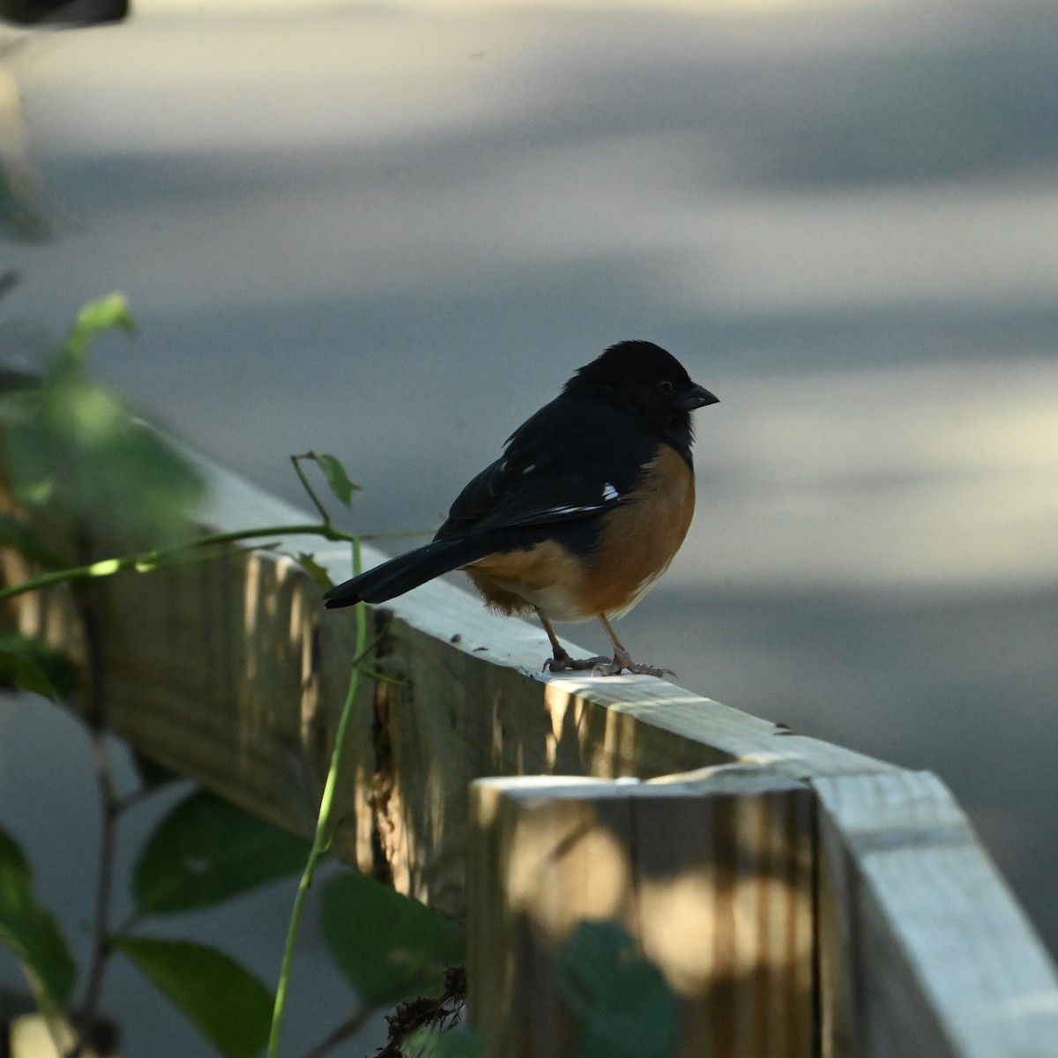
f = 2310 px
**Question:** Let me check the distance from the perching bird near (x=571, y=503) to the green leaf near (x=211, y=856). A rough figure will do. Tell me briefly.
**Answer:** Straight line: 21 cm.

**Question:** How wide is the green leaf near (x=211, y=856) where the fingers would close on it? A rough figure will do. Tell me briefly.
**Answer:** Approximately 4 cm.

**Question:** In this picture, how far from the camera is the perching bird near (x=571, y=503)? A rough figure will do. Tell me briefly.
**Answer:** Estimated at 95 cm.

